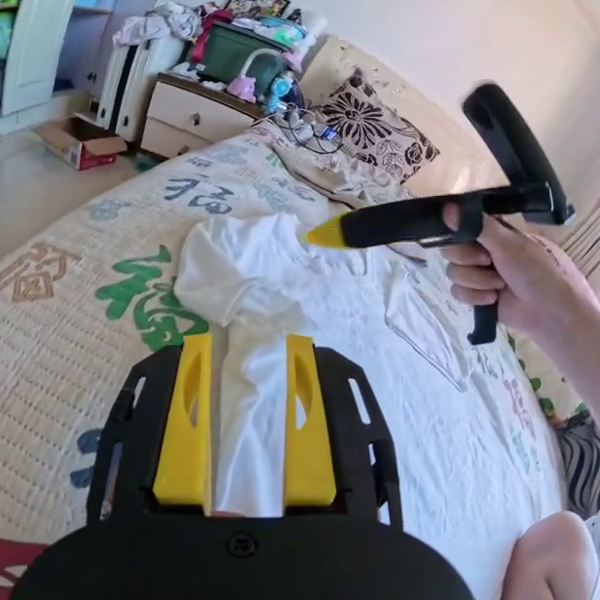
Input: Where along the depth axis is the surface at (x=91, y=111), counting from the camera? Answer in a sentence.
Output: The camera is 1450 millimeters from the surface at (x=91, y=111).
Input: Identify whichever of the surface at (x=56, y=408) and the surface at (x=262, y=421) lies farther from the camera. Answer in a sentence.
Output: It's the surface at (x=262, y=421).
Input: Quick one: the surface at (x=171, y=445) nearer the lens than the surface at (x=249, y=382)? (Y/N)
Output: Y
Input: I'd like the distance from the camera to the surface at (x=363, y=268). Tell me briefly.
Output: Maybe 513 millimeters.
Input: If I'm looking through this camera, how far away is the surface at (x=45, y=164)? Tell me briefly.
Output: Depth: 923 millimeters.
